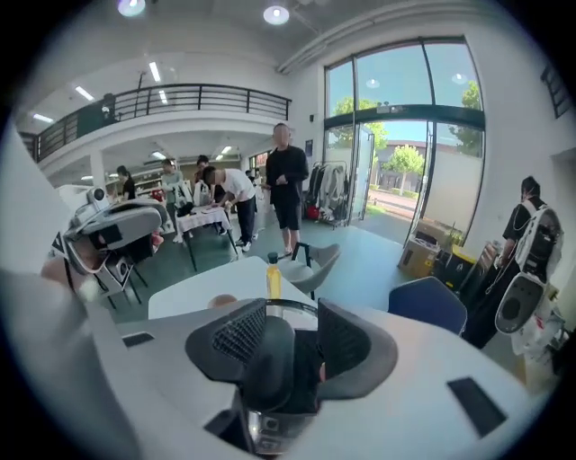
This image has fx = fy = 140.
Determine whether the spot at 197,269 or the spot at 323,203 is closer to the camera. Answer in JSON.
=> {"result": "spot at 197,269"}
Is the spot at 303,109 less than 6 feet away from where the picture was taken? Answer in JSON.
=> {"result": false}
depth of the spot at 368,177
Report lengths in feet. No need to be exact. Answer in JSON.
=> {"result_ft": 12}
